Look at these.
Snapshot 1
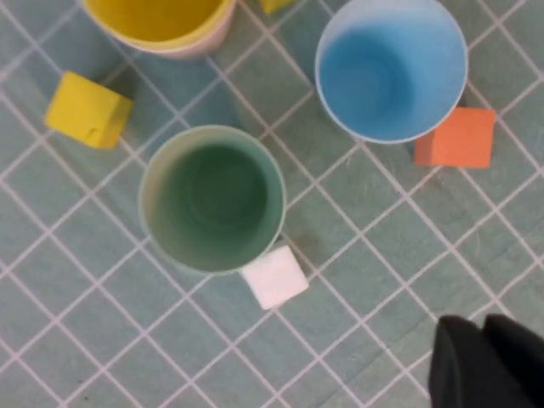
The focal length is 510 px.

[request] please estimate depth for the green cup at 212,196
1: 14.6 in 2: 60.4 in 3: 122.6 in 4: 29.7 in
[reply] 1
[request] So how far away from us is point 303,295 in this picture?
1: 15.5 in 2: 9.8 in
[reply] 1
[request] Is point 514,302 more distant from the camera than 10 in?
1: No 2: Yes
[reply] 2
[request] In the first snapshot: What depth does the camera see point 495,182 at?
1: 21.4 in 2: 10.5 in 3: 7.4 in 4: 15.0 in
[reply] 4
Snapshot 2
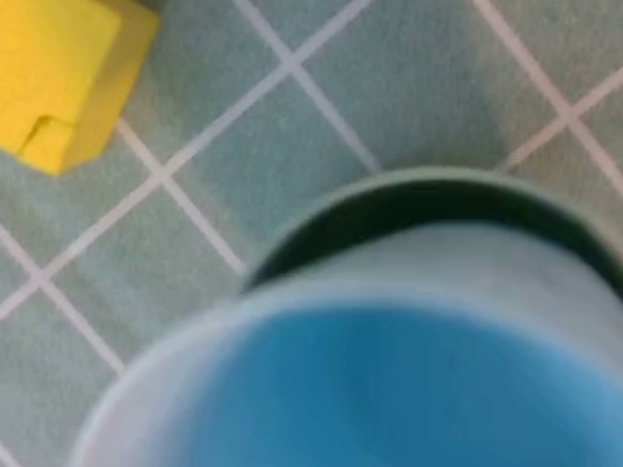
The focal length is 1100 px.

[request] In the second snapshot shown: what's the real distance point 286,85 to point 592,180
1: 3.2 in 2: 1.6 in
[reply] 1
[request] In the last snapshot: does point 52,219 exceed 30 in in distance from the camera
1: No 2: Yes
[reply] 1
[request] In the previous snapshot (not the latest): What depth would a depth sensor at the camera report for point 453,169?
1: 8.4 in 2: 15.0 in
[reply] 2
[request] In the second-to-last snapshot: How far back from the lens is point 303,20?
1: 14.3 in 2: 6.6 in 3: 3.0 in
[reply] 1
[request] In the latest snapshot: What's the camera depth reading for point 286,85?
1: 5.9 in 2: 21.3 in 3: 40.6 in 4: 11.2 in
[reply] 4
